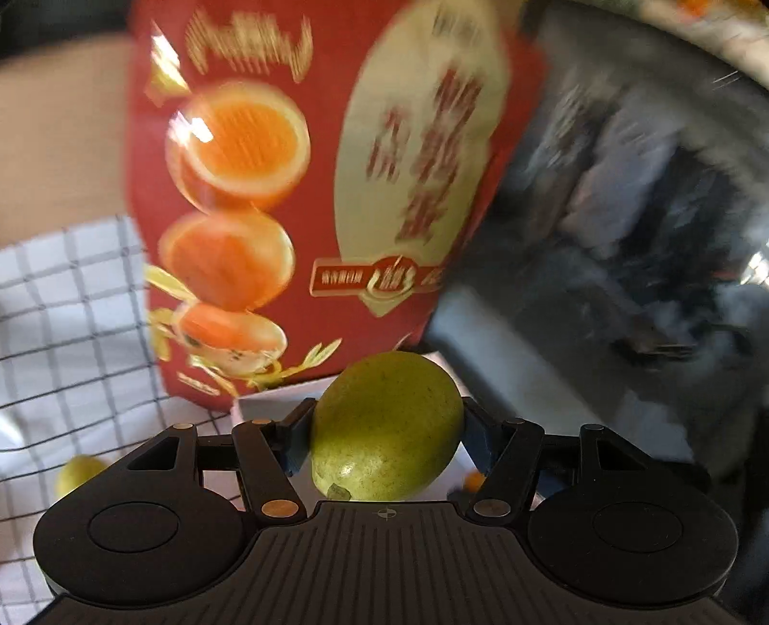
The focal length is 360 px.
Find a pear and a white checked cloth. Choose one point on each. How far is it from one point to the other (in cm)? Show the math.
Pear: pixel (388, 421), depth ≈ 11.1 cm
White checked cloth: pixel (81, 387), depth ≈ 21.6 cm
Offset in the image plane ≈ 25.7 cm
Depth offset = 21.6 - 11.1 = 10.5 cm
Distance = √(offset in the image plane² + depth offset²) = √(25.7² + 10.5²) = 27.8 cm
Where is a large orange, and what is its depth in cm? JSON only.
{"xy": [233, 259], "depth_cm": 20.0}
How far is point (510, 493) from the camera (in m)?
0.064
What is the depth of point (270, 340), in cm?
24.6
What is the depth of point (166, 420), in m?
0.272
